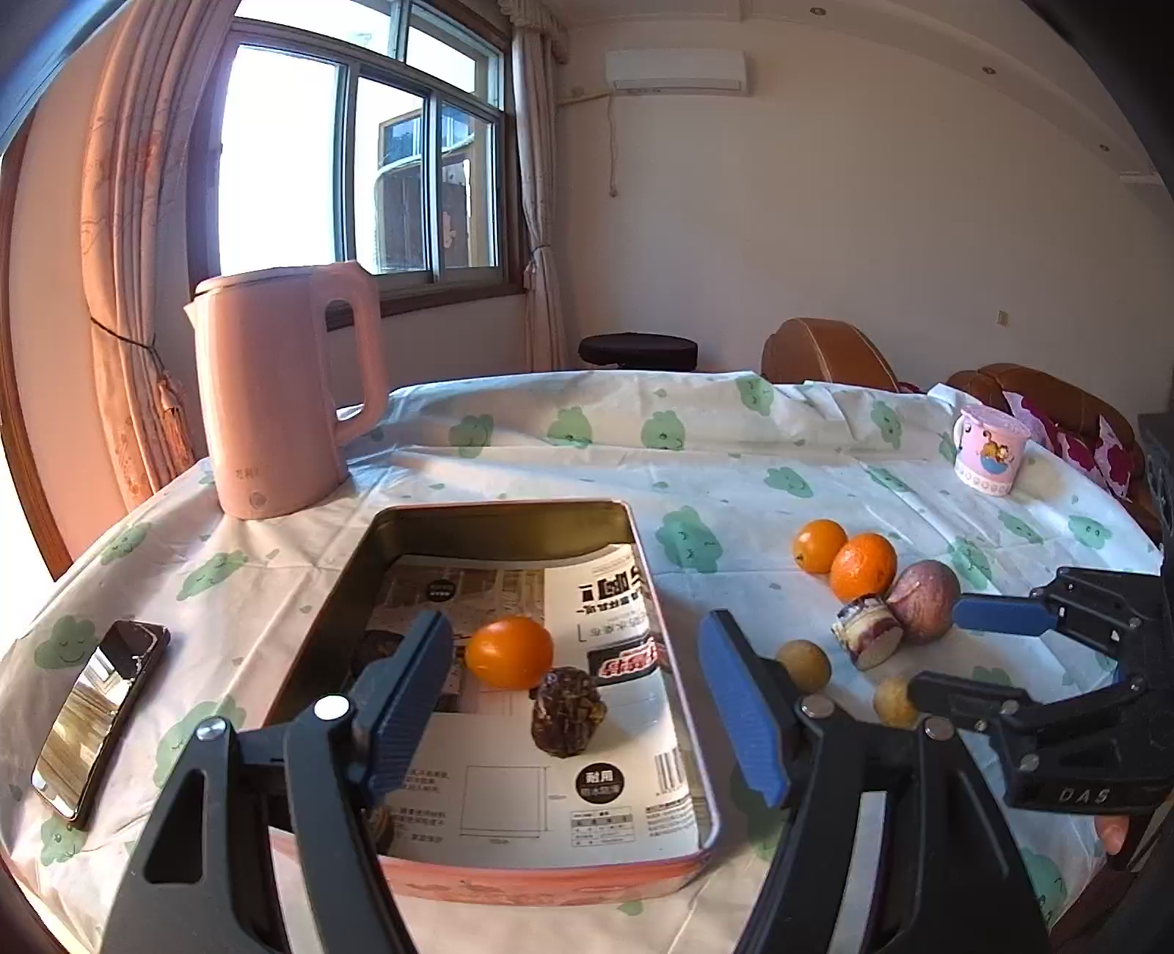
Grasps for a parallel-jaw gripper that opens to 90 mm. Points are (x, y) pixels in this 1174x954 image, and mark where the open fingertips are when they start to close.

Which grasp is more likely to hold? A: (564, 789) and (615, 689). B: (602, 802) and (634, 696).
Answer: A

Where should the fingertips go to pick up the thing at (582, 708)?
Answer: [[522, 706], [617, 754]]

